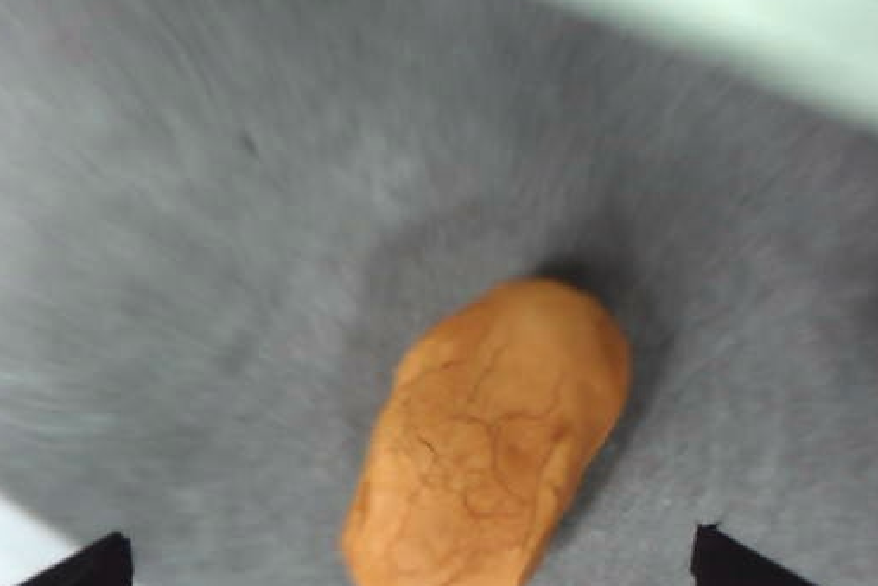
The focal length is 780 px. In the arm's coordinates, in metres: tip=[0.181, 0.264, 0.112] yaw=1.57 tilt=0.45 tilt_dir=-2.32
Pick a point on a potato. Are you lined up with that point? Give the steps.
Potato: pixel (503, 407)
Where the gripper would land: (491, 487)
Offset right in the image ≈ 0.002 m
Offset up in the image ≈ 0.018 m
Image right, in the arm's axes = (cos(yaw), sin(yaw)) = (cos(1.57), sin(1.57)) = (0.001, 1.000)
Image up, in the arm's axes = (-sin(yaw), cos(yaw)) = (-1.000, 0.001)
Move = offset right × image right + offset up × image up = 0.002 × (0.001, 1.000) + 0.018 × (-1.000, 0.001) = (-0.018, 0.002) m
New position = tip + move = (0.181, 0.264) + (-0.018, 0.002) = (0.163, 0.266) m
Length of the move = √((-0.018)² + 0.002²) = 0.018 m
Lined up (within 0.02 m)? 0.018 < 0.02, so yes
